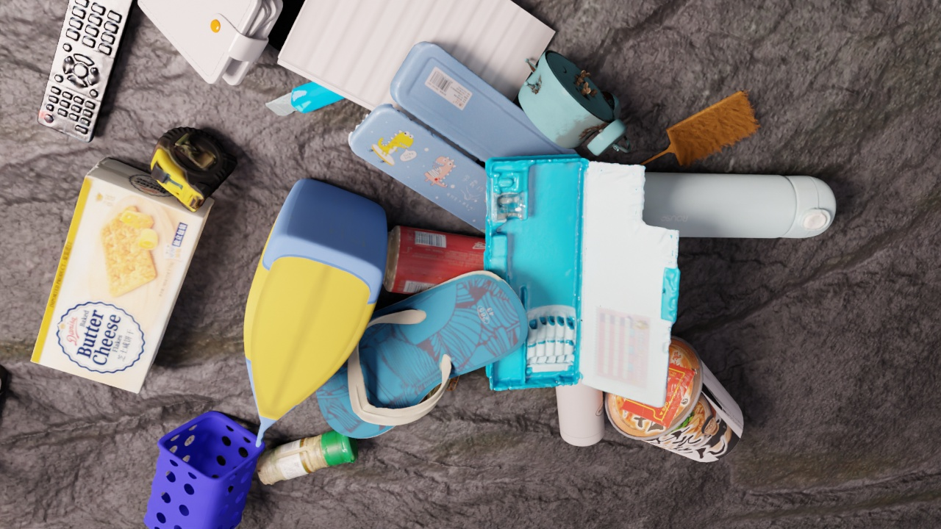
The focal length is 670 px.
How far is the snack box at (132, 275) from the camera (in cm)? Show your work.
Edges: (148, 174), (73, 375)
True size across the line of sight ≈ 20.6 cm
Apparent size = √((148 − 73)² + (375 − 174)²) = 215 px
Depth = focal length × true size / apparent size = 670 × 20.6 / 215 = 64.2 cm
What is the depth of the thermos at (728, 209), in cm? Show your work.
Edges: (643, 206), (835, 208)
True size across the line of sight ≈ 19.5 cm
Apparent size = √((835 − 643)² + (208 − 206)²) = 192 px
Depth = focal length × true size / apparent size = 670 × 19.5 / 192 = 68.0 cm
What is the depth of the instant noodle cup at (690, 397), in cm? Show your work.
Edges: (669, 345), (742, 432)
True size across the line of sight ≈ 13.0 cm
Apparent size = √((742 − 669)² + (432 − 345)²) = 114 px
Depth = focal length × true size / apparent size = 670 × 13.0 / 114 = 76.4 cm
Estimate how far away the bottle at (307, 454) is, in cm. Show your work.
Edges: (257, 469), (355, 442)
True size across the line of sight ≈ 11.7 cm
Apparent size = √((355 − 257)² + (469 − 442)²) = 102 px
Depth = focal length × true size / apparent size = 670 × 11.7 / 102 = 76.9 cm
